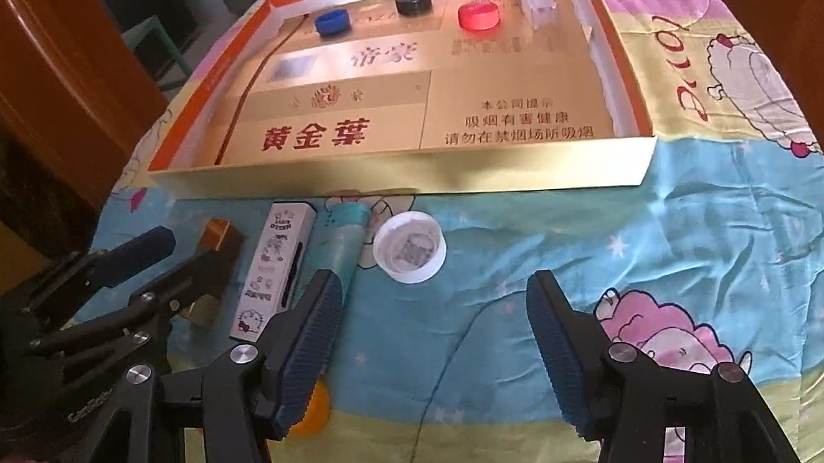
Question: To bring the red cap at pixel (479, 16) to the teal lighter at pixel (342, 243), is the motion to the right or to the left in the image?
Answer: Left.

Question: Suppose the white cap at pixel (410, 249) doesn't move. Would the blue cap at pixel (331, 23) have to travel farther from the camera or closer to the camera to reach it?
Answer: Closer.

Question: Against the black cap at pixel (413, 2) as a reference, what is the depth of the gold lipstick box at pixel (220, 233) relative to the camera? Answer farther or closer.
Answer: Closer.

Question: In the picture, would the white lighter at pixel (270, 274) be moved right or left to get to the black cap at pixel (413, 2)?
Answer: Right.

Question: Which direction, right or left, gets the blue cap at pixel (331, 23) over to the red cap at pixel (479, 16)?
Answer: Right.

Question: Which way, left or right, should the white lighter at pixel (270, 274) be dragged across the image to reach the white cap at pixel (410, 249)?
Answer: Right.

